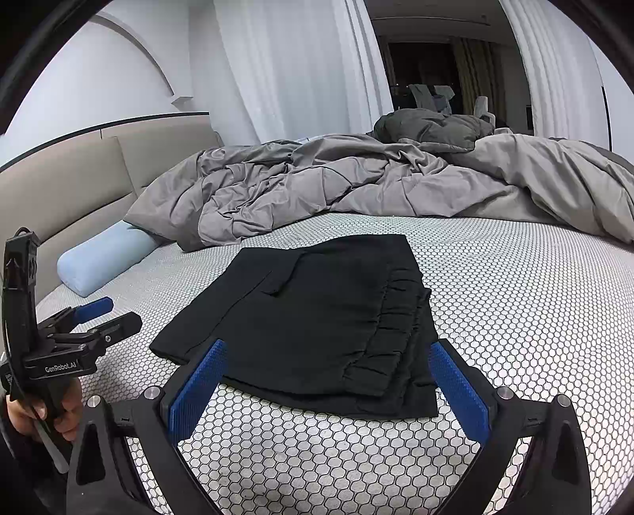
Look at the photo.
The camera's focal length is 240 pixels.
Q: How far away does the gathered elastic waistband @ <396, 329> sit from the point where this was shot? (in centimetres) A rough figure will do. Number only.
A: 21
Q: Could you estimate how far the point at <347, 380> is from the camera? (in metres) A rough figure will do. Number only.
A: 0.17
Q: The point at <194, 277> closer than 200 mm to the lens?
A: no
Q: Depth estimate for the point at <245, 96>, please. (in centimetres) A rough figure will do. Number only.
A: 140
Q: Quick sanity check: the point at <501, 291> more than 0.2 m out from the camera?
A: yes
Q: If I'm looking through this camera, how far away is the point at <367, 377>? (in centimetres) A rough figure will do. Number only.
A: 17
